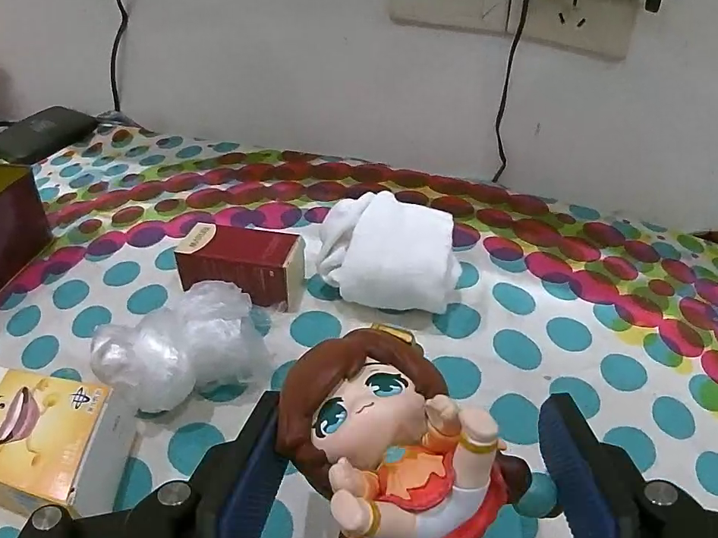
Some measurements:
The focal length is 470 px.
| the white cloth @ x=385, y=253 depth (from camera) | 20.9 centimetres |
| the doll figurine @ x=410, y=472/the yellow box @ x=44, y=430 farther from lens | the yellow box |
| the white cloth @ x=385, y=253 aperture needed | 6.5 centimetres |
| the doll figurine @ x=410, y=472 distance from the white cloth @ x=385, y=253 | 13.7 centimetres |
